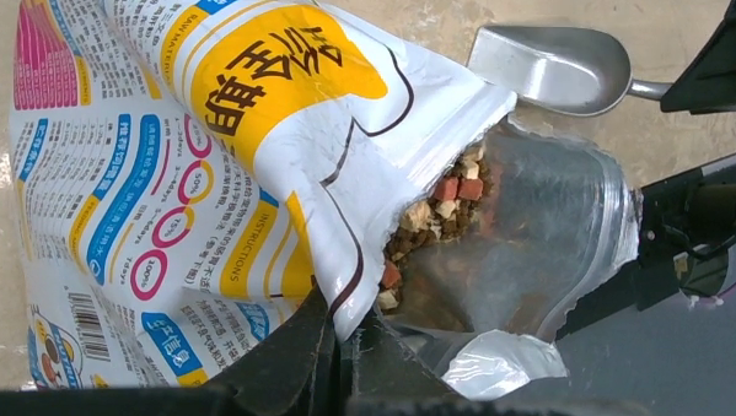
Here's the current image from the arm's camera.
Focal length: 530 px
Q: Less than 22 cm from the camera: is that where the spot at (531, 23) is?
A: no
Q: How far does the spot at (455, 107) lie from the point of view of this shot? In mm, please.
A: Somewhere near 172 mm.
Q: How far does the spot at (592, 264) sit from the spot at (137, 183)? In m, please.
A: Around 0.19 m, point to point.
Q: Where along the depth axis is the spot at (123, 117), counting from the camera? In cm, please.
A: Close to 21 cm.
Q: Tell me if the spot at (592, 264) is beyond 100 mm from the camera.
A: yes
